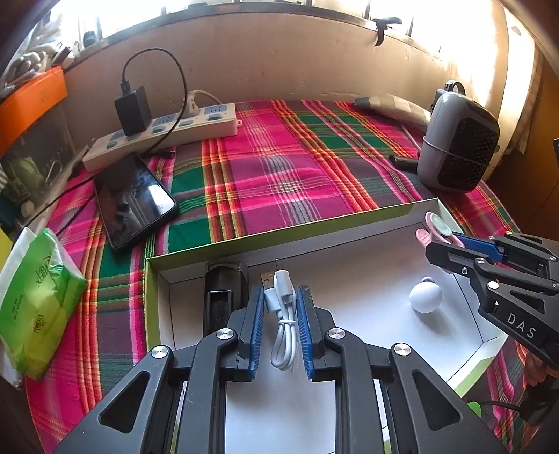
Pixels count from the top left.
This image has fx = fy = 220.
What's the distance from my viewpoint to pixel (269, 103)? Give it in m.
0.344 m.

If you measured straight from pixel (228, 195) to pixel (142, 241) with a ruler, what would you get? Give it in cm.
9.0 cm.

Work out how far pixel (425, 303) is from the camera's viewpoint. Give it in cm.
12.1 cm.

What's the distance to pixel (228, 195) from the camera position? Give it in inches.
7.6 in.

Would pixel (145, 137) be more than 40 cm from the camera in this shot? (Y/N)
N.

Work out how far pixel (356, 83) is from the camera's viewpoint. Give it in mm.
384 mm.

